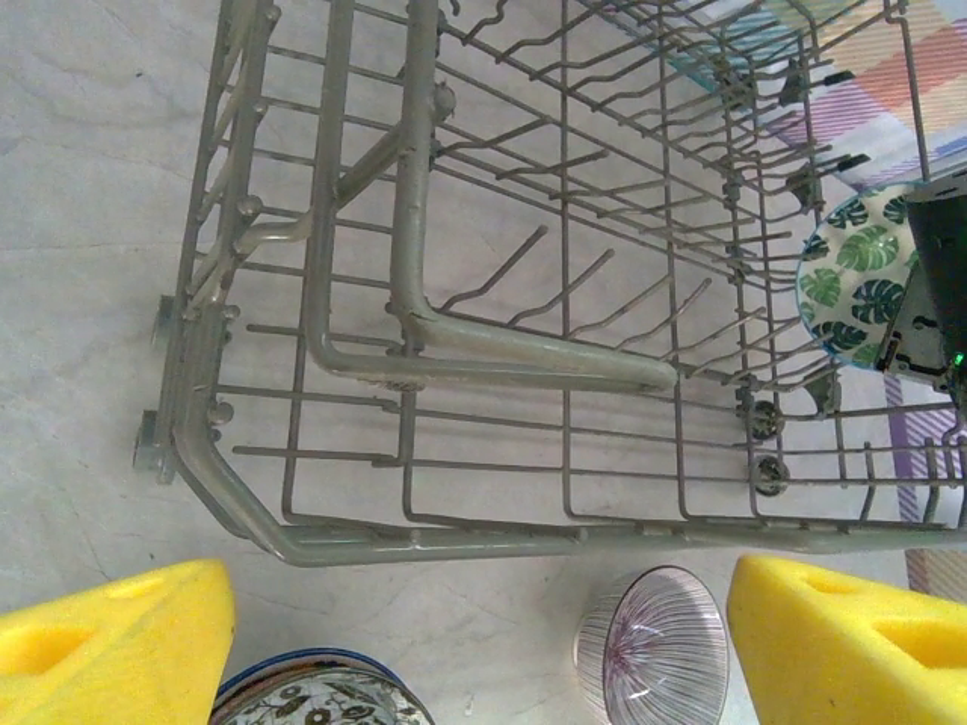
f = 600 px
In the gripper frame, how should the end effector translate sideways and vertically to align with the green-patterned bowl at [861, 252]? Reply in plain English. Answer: The gripper should go 25.8 cm to the right and 3.3 cm down.
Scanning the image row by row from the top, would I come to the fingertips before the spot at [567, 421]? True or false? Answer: False.
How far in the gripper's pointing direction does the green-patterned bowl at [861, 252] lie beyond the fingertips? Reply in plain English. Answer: It's 31.6 cm.
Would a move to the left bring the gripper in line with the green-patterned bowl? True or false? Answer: False.
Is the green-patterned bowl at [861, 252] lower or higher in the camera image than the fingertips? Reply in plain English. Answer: The green-patterned bowl at [861, 252] is higher in the camera image.
